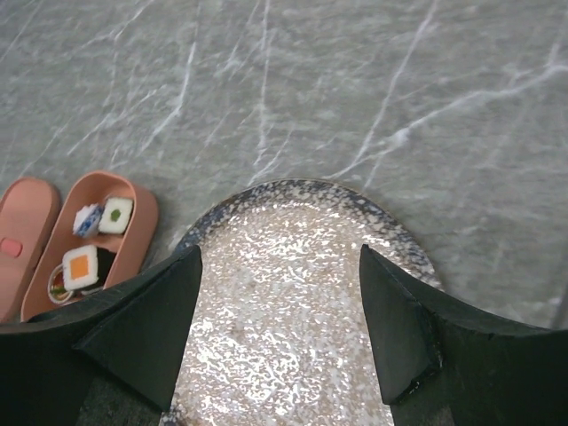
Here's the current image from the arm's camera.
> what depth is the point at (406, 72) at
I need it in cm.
33.8
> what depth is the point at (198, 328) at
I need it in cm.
33.3
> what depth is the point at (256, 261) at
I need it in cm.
33.1
